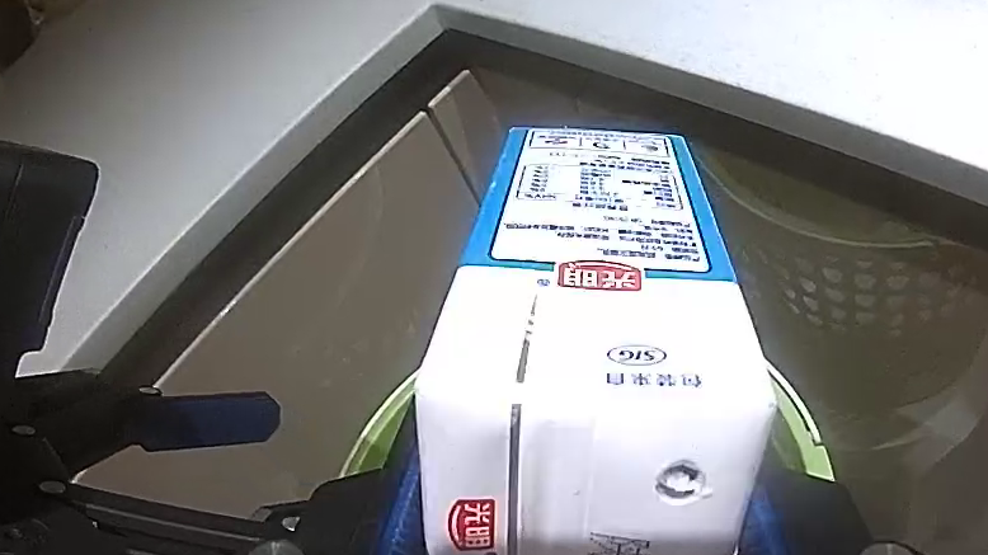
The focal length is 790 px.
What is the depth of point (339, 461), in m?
0.47
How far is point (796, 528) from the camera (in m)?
0.09
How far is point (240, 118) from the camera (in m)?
0.39
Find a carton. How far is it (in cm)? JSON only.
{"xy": [597, 400], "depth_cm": 8.4}
